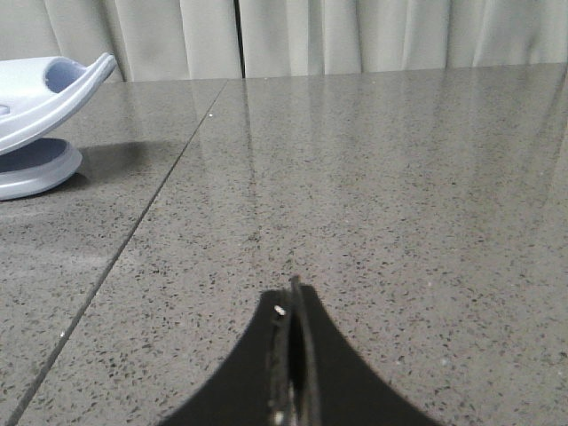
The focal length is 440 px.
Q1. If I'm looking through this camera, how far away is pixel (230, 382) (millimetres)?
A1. 73mm

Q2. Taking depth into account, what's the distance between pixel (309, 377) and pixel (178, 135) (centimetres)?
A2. 43.3cm

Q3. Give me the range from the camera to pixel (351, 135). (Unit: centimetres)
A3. 45.3cm

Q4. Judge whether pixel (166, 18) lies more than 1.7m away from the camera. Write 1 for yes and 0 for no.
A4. 0

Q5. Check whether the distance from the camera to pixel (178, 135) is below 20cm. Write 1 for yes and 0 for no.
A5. 0

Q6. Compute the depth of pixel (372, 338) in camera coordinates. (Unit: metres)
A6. 0.207m

